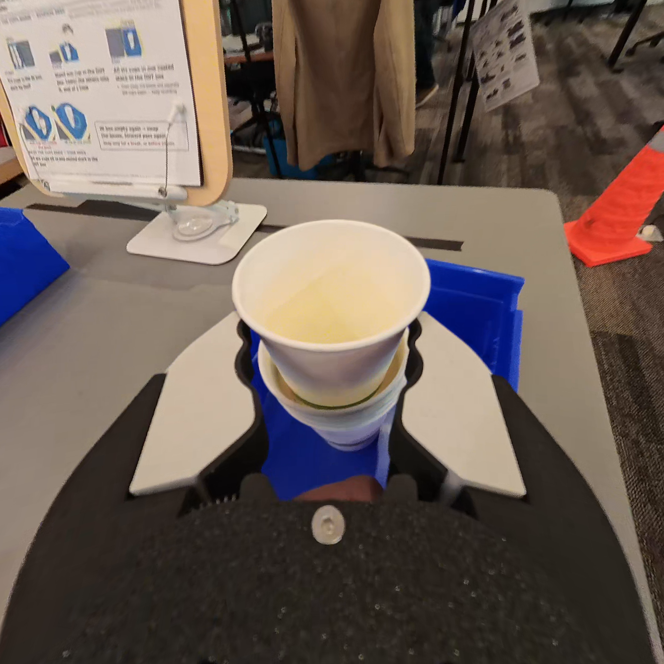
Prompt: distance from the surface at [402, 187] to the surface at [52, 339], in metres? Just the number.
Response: 0.604

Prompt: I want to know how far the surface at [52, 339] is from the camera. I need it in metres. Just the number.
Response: 0.389

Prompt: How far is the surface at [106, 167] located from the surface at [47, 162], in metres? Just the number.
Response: 0.106

